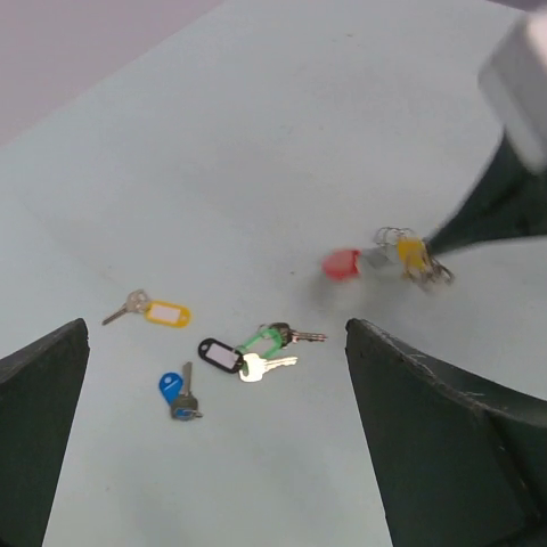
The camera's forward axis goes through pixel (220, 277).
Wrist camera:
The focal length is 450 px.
Find x, y, z, in inches, such that the yellow tag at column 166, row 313 is at the fingertip point plus (x, y, z) along the camera axes x forward, y left, z up. Answer: (11.6, 2.0, -0.7)
How would the fingertips need to move, in inches along the camera axes x forward, y left, z up, to reach the blue-tagged key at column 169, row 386? Give x, y, z. Answer: (10.0, 1.8, -3.2)
